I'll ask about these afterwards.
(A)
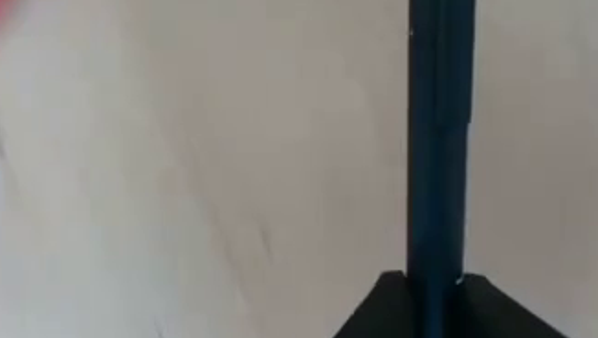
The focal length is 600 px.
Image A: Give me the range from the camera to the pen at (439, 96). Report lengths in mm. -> 96 millimetres
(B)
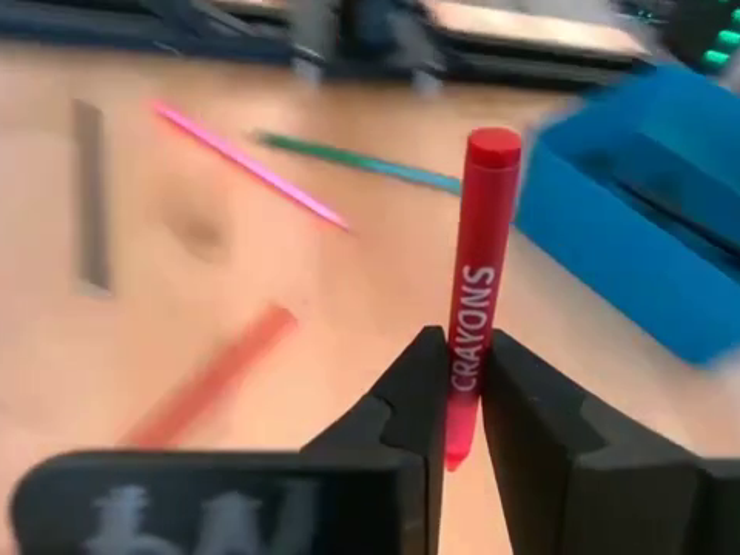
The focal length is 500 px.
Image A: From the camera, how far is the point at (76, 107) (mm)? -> 162 millimetres
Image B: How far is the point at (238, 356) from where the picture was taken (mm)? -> 251 millimetres
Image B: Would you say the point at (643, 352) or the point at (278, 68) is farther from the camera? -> the point at (278, 68)
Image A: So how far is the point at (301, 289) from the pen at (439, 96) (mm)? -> 69 millimetres
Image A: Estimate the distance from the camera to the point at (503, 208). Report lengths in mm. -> 130 millimetres
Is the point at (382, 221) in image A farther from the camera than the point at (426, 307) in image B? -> no
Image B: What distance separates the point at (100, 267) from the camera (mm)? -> 271 millimetres
